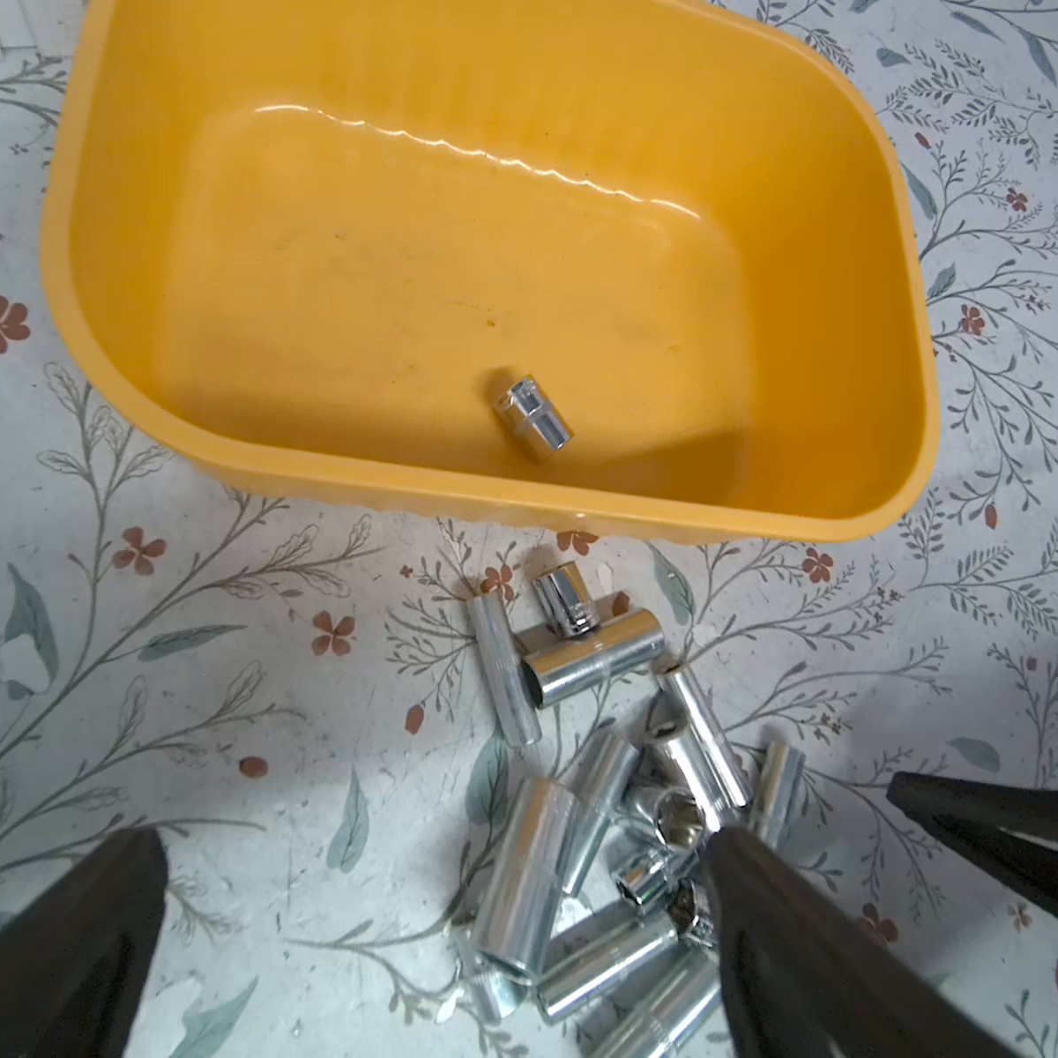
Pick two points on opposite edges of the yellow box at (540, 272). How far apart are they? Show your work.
Actual size ≈ 24.7 cm
Opposite edges: (43, 272), (920, 272)
Apparent size = 920 - 43 = 877 px
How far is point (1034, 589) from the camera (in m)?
0.255
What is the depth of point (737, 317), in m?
0.243
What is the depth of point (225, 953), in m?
0.161
